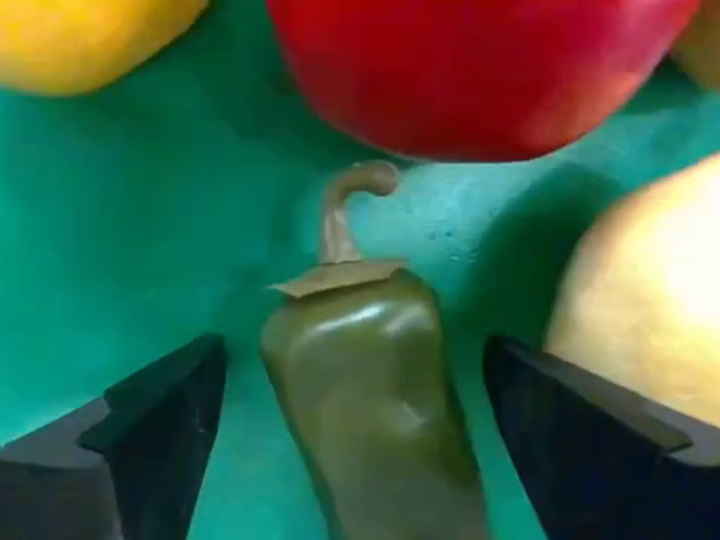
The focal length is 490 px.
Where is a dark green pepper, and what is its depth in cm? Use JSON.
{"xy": [369, 393], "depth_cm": 8.5}
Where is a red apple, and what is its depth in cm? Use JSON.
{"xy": [479, 68], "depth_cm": 6.3}
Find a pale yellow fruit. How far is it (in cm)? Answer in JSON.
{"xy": [681, 300], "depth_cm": 7.6}
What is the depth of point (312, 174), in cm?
11.0
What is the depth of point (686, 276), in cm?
7.7
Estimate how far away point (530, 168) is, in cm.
11.5
